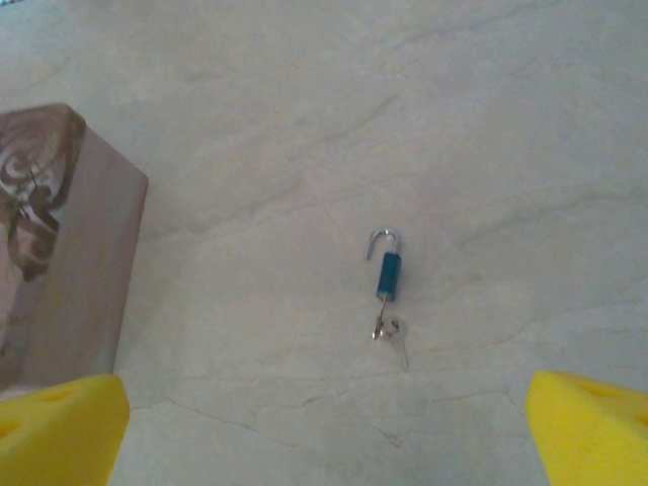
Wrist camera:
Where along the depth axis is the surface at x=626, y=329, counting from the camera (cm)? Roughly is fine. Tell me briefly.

About 21cm.

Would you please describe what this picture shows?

A small open padlock with a teal body and keys attached lies on a pale marbled surface, with a pinkish box with a swirling pattern to the left and two yellow gripper fingers at the bottom corners.

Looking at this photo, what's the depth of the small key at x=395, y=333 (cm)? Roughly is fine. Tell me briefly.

The depth is 24cm.

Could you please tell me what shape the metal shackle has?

The metal shackle is curved like a hook.

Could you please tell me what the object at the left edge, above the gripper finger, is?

A box with a swirling pattern

